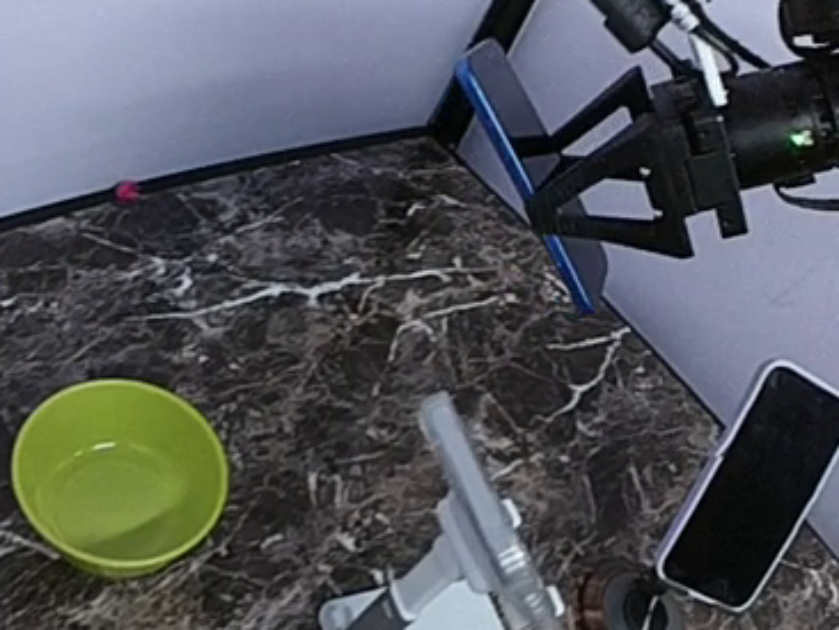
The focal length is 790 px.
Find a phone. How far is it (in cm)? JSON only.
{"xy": [746, 509], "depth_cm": 42.7}
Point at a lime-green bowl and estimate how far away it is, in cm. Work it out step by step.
Location: (118, 473)
Endpoints: (46, 400), (192, 546)
Apparent size = √((192 - 46)² + (546 - 400)²) = 206 px
True size ≈ 11.1 cm
Distance = focal length · true size / apparent size = 790 · 11.1 / 206 = 42.6 cm
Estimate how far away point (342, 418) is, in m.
0.531
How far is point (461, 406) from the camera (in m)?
0.575
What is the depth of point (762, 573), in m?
0.436
